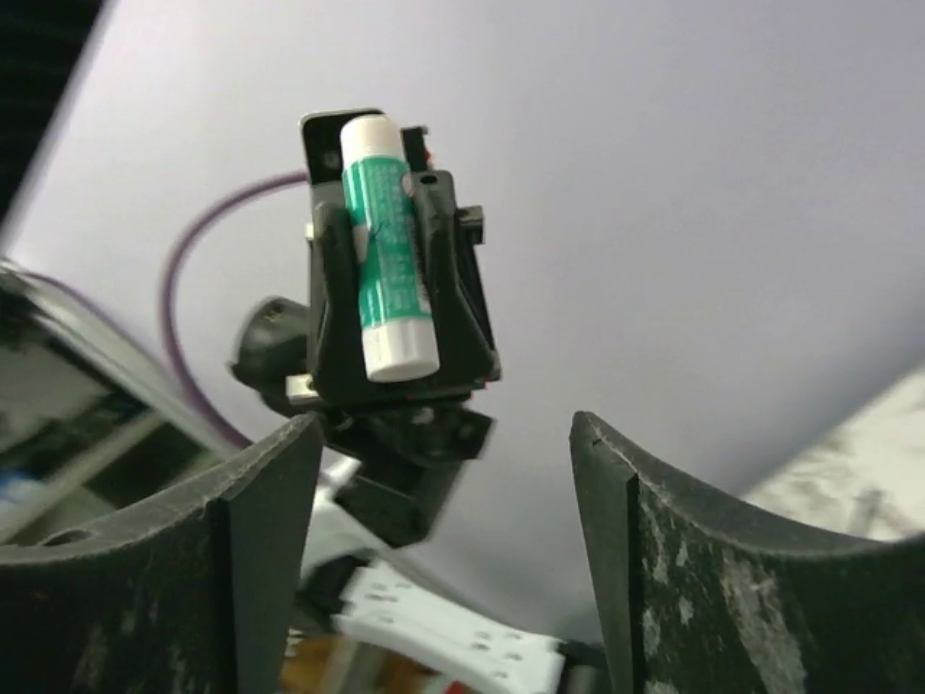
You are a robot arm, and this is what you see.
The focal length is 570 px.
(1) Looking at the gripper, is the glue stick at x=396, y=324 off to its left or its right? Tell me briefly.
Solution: I'd say left.
